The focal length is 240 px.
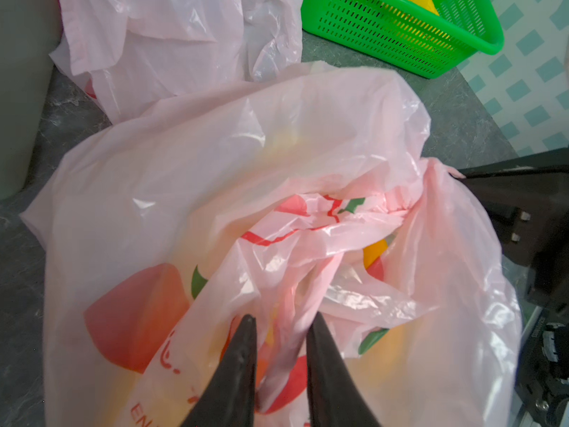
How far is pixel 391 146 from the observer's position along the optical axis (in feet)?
0.371

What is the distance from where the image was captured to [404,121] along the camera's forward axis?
0.383ft

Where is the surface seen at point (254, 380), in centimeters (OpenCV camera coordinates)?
(-1.0, 5.2, 8.0)

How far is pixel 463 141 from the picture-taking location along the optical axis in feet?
1.427

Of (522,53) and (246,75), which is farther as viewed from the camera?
(522,53)

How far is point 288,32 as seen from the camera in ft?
0.651

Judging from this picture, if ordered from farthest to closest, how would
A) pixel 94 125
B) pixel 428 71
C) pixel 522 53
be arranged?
pixel 522 53 → pixel 428 71 → pixel 94 125

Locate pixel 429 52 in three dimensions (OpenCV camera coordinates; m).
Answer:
(0.236, -0.246, 0.387)

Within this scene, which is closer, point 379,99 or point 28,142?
point 379,99

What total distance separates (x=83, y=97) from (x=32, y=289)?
0.542ft

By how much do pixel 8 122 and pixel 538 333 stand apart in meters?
0.604

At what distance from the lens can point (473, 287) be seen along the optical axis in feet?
0.368

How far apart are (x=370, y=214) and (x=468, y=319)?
6.1 centimetres

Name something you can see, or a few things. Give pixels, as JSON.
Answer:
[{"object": "banana", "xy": [374, 250]}]

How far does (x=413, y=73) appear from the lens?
17.43 inches

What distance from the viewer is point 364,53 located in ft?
1.332

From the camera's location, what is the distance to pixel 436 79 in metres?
0.468

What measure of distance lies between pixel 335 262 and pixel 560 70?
25.58 inches
